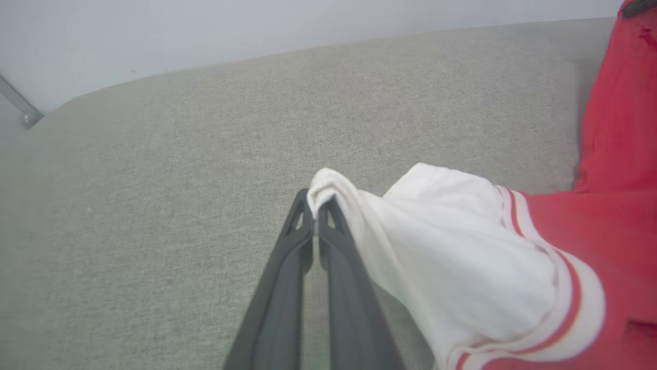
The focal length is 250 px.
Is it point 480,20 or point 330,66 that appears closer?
point 330,66

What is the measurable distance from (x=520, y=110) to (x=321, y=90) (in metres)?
0.197

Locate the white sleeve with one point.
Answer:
(437, 246)

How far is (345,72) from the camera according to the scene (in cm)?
30.1

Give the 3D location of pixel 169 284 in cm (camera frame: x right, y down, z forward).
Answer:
(-10.2, 6.9, 15.7)

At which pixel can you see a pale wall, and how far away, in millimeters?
(256, 25), 517 millimeters

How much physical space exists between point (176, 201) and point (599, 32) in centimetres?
59.3

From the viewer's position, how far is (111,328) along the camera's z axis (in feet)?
0.469

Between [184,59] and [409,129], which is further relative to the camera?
[184,59]

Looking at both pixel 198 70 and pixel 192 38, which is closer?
pixel 198 70

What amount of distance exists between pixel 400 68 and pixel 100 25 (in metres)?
0.593

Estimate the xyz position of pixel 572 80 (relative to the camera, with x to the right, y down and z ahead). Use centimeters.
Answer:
(26.1, -10.3, 25.7)

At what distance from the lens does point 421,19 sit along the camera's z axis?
1.812 feet

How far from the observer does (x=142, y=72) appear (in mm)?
552

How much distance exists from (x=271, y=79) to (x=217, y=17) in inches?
12.42

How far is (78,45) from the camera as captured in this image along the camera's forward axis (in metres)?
0.490

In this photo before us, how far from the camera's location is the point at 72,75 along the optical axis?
20.97 inches

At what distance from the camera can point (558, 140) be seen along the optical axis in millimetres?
205

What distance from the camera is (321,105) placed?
0.849 ft
